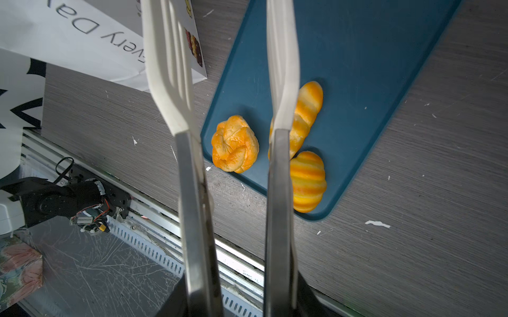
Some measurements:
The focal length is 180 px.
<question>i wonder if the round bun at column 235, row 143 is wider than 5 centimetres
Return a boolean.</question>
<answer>true</answer>
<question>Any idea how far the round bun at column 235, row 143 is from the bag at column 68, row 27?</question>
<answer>In the real scene, the round bun at column 235, row 143 and the bag at column 68, row 27 are separated by 215 millimetres, point to point.</answer>
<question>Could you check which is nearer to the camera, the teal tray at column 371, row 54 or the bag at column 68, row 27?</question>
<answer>Of the two, the teal tray at column 371, row 54 and the bag at column 68, row 27, the one nearest the camera is the bag.</answer>
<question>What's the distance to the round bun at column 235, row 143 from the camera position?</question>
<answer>The round bun at column 235, row 143 appears at a camera distance of 293 millimetres.</answer>
